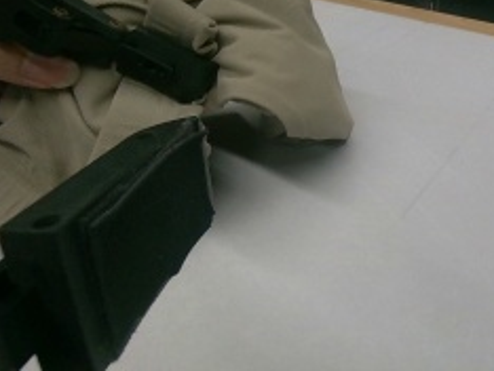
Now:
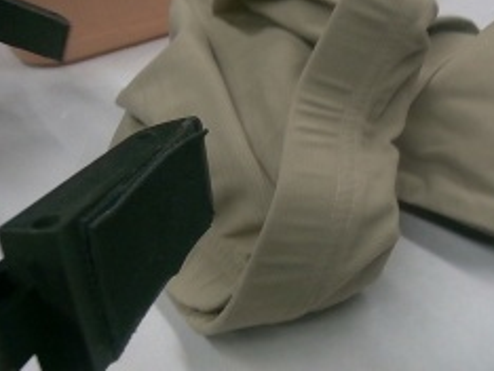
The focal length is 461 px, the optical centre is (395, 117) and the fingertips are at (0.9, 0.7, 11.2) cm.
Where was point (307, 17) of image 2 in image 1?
[128, 20]
